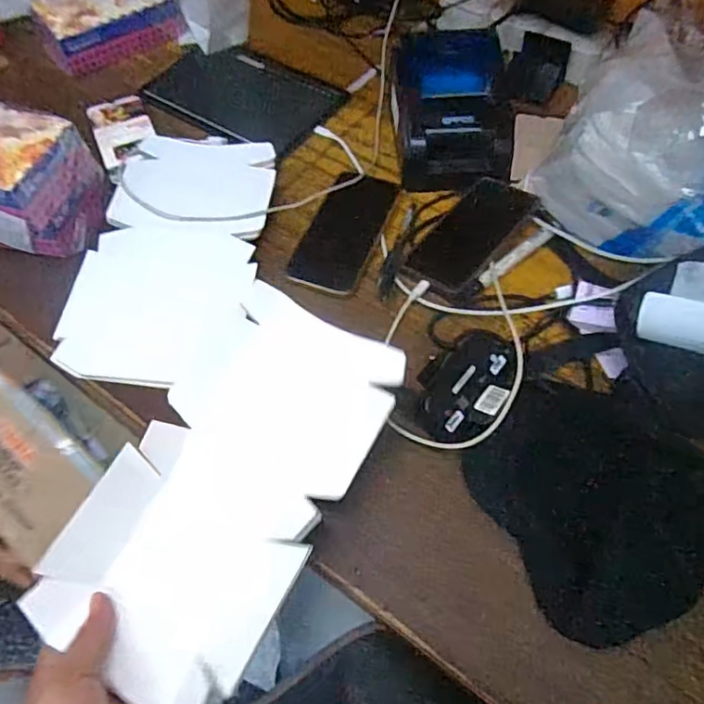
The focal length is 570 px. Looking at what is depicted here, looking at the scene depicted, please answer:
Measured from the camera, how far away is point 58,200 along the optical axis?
0.596 metres

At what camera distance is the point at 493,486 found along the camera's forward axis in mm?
485

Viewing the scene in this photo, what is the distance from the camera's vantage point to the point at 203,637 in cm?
40.9

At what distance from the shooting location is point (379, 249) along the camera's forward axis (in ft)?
2.074

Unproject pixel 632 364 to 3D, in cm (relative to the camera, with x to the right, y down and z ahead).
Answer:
(24.9, 1.1, 51.5)

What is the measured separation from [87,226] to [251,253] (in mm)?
200

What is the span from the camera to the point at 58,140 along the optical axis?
0.581 m

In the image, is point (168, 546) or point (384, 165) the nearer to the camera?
point (168, 546)

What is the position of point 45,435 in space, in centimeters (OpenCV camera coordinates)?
(-42.3, 11.6, 77.8)

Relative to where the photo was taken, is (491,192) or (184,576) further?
(491,192)

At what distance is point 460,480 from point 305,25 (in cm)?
71.8

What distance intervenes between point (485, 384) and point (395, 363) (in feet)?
0.305

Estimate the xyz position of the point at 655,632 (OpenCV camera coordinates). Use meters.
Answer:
(0.224, 0.207, 0.423)

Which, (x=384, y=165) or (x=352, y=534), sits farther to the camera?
(x=384, y=165)

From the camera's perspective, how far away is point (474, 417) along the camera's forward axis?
501 mm

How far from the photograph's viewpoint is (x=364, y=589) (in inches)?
17.64

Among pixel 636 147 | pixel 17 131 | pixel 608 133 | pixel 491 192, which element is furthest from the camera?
pixel 491 192

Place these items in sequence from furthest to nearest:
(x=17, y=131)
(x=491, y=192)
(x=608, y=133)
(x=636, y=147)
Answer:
(x=491, y=192)
(x=17, y=131)
(x=608, y=133)
(x=636, y=147)

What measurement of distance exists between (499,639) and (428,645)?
54 millimetres

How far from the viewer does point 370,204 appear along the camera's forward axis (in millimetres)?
659

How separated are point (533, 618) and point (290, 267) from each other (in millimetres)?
400

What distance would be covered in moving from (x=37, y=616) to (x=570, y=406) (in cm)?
44.8

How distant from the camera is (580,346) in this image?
565 millimetres
